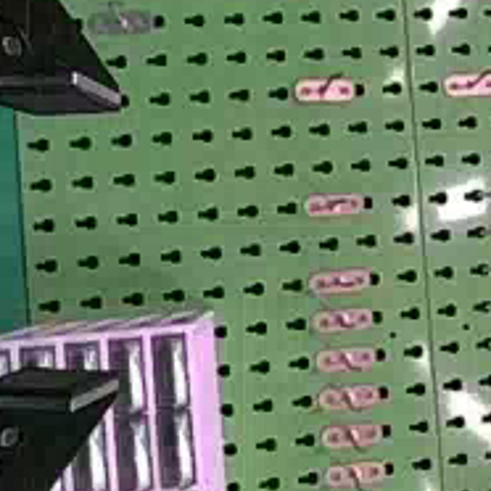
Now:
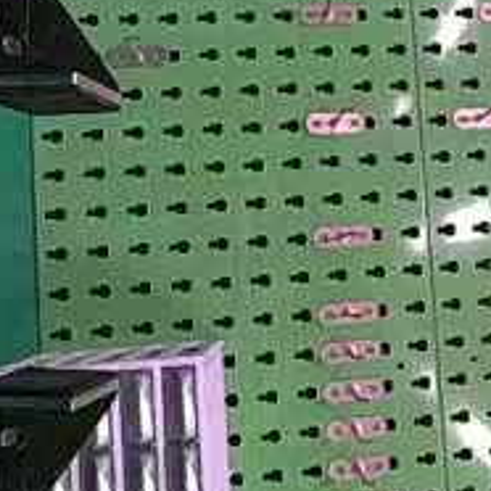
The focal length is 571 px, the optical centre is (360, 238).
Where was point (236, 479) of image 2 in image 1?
[229, 448]
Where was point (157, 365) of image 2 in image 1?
[146, 334]
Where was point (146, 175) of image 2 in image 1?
[133, 145]
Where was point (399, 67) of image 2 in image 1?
[390, 33]
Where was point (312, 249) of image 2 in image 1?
[303, 218]
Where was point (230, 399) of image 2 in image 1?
[223, 370]
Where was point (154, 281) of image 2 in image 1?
[143, 251]
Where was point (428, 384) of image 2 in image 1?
[421, 352]
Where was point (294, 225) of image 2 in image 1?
[284, 194]
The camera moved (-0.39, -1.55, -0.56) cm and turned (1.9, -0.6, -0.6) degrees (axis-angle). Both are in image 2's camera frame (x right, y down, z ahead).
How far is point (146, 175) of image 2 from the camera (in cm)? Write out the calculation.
In image 1: (133, 145)
Lens distortion: small
Without the rotation = (133, 145) rotated by (-1.9, 0.6, 0.6) degrees = (142, 162)
Disparity in y = 162 - 175 = -13 px
Pixels from centre = 162 - 238 = -76 px
Depth = (focal length * move down - pixels from centre * move ahead) / disparity = (571 * (-1.55) - (-76) * (-0.56)) / (-13) = (-885.05 - 42.56) / (-13) = -927.61 / (-13) = 71.4 cm
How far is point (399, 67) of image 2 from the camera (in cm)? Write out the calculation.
In image 1: (390, 33)
Lens distortion: small
Without the rotation = (390, 33) rotated by (-1.9, 0.6, 0.6) degrees = (398, 54)
Disparity in y = 54 - 67 = -13 px
Pixels from centre = 54 - 238 = -184 px
Depth = (focal length * move down - pixels from centre * move ahead) / disparity = (571 * (-1.55) - (-184) * (-0.56)) / (-13) = (-885.05 - 103.04) / (-13) = -988.09 / (-13) = 76.0 cm
